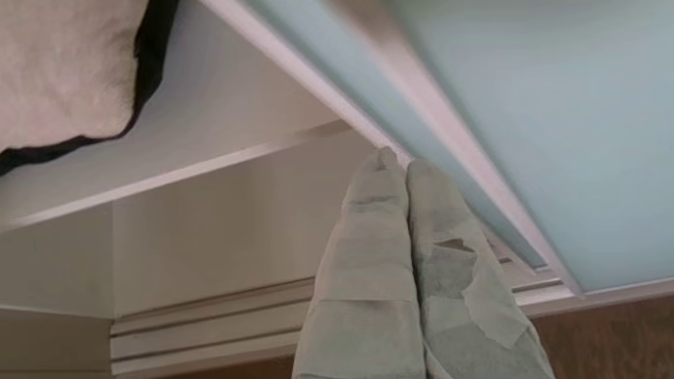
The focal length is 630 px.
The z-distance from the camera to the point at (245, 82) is 18.7 inches.
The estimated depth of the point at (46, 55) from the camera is 16.0 inches.
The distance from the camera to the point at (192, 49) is 19.7 inches.
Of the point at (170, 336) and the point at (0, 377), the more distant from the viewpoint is the point at (170, 336).
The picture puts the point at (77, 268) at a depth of 39.5 inches.
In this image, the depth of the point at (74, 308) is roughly 38.7 inches.
